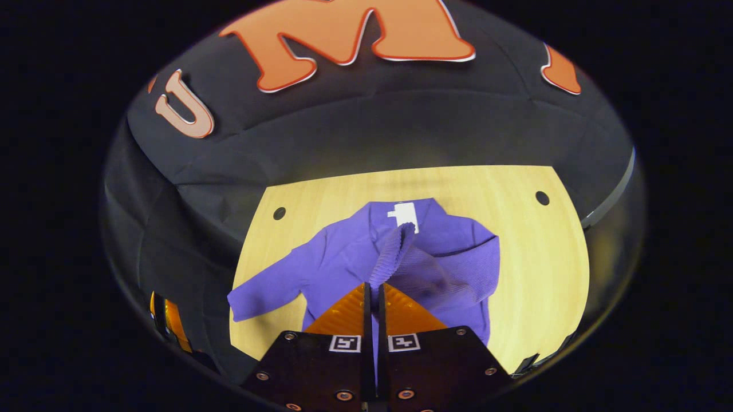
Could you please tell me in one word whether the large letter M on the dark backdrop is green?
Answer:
Orange.
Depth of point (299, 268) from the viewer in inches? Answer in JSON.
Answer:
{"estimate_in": 16.5}
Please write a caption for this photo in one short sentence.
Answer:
A gripper reaches toward a purple long-sleeved garment laid out on a light wooden table.
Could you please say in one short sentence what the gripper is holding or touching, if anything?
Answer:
The gripper appears to be at the front of the purple garment, though it isn't clear whether it is gripping the fabric.
